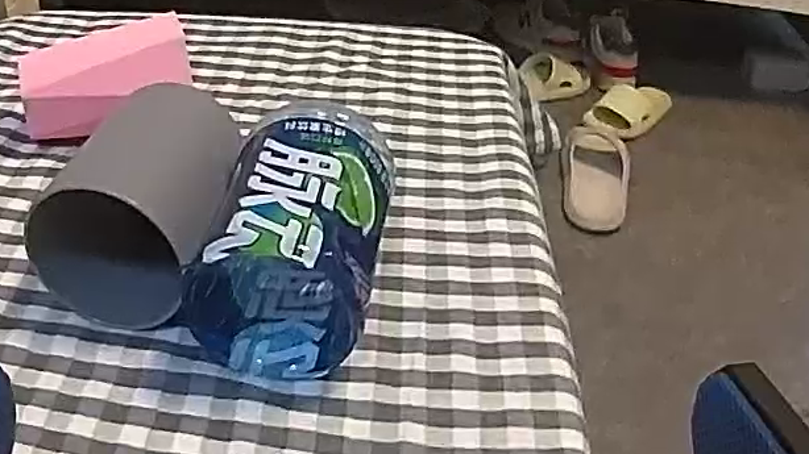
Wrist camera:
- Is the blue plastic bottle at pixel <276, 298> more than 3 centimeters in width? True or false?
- true
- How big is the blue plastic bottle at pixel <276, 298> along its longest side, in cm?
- I'd put the blue plastic bottle at pixel <276, 298> at 11.6 centimeters.
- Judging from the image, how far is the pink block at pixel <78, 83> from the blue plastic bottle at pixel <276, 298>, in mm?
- It's about 207 millimeters.
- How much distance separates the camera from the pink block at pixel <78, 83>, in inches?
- Estimated at 16.7 inches.
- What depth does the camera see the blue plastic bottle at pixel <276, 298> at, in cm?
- It's about 28.1 centimeters away.
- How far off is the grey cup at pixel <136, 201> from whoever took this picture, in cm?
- 29.4 centimeters from the camera.
